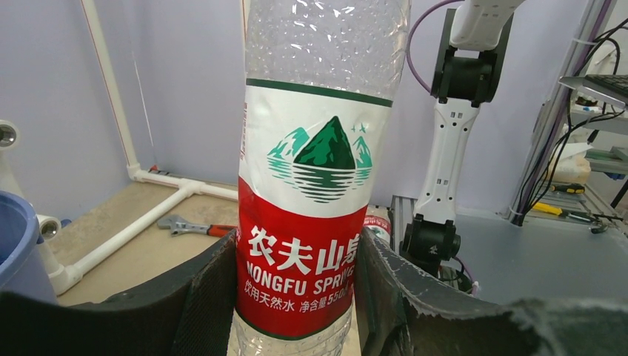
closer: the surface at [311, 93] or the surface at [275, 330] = The surface at [311, 93].
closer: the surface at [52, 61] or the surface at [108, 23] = The surface at [52, 61].
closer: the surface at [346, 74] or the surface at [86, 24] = The surface at [346, 74].
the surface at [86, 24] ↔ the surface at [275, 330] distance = 0.889 meters.
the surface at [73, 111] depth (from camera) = 0.715 meters.
